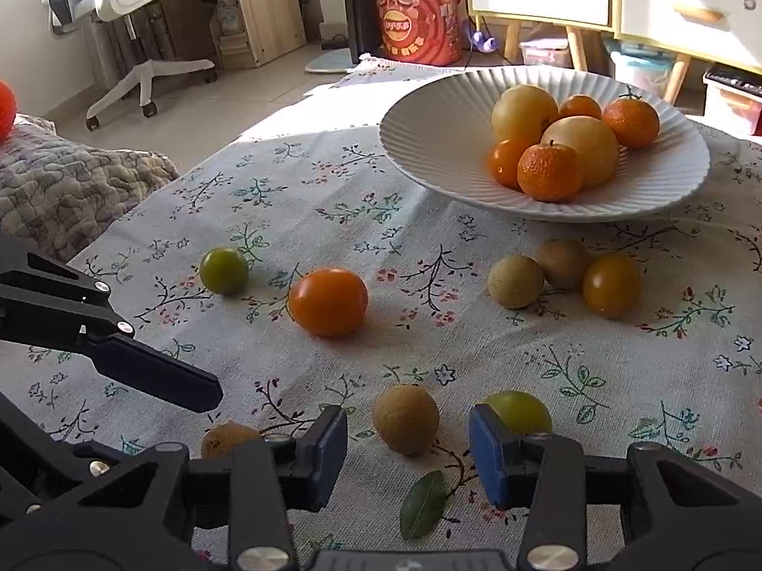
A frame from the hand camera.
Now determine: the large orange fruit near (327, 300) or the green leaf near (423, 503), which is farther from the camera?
The large orange fruit lies farther out.
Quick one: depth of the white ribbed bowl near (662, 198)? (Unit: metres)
It's roughly 0.22 metres from the lens.
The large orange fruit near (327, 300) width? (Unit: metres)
Around 0.04 metres across.
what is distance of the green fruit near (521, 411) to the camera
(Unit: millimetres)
Estimated at 165 millimetres.
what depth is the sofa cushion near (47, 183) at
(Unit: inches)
Close to 13 inches.
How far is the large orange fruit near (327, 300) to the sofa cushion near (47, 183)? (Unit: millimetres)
309 millimetres or so.
